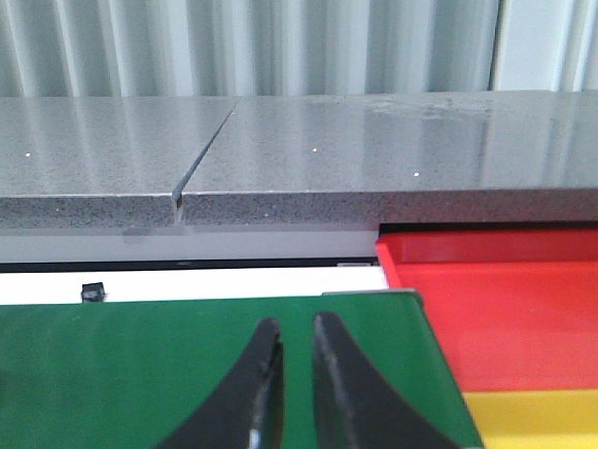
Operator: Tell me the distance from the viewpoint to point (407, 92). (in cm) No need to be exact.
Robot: 100 cm
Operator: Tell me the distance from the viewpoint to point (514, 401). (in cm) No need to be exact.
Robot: 34 cm
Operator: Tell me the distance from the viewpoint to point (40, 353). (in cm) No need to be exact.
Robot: 33 cm
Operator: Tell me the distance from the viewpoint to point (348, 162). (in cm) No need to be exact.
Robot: 61 cm
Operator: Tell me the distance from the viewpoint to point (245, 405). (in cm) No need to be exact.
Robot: 8 cm
